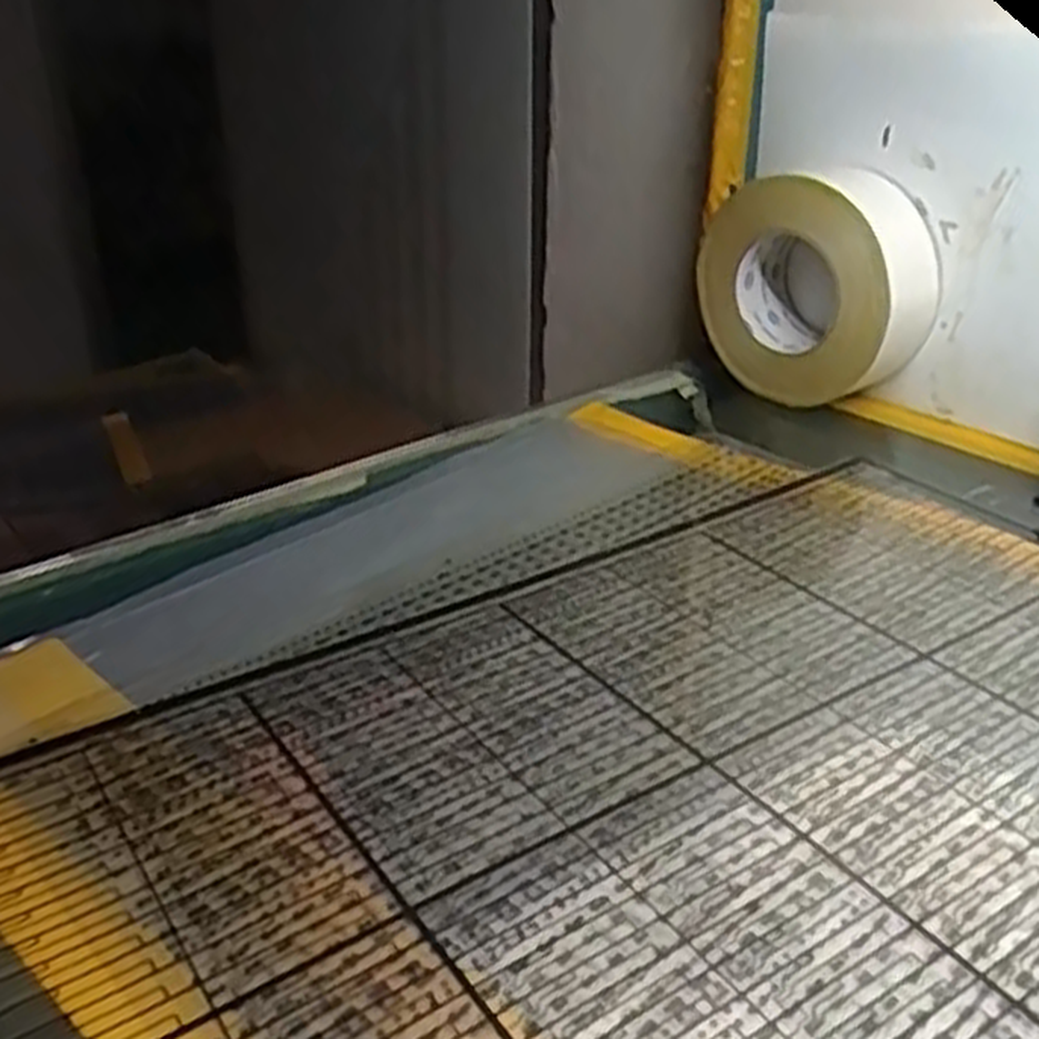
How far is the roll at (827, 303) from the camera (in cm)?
70.3
